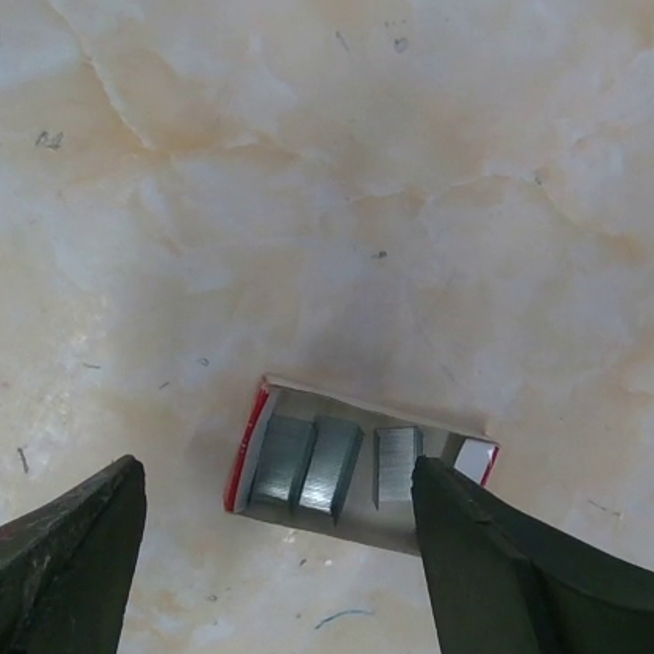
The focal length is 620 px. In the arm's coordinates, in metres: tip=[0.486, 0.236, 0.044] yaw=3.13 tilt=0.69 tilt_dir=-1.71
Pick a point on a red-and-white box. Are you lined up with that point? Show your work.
Red-and-white box: pixel (453, 440)
Where the gripper would land, going straight down: (275, 439)
Offset right in the picture ≈ 0.052 m
Offset up in the picture ≈ -0.002 m
Picture right, in the arm's axes = (cos(yaw), sin(yaw)) = (cos(3.13), sin(3.13)) = (-1.000, 0.012)
Picture up, in the arm's axes = (-sin(yaw), cos(yaw)) = (-0.012, -1.000)
Move = offset right * picture right + offset up * picture up = 0.052 * (-1.000, 0.012) + (-0.002) * (-0.012, -1.000) = (-0.052, 0.003) m
New position = tip + move = (0.486, 0.236) + (-0.052, 0.003) = (0.434, 0.239) m
Length of the move = sqrt((-0.052)^2 + 0.003^2) = 0.052 m
Lined up (within 0.02 m)? 0.052 >= 0.02, so no
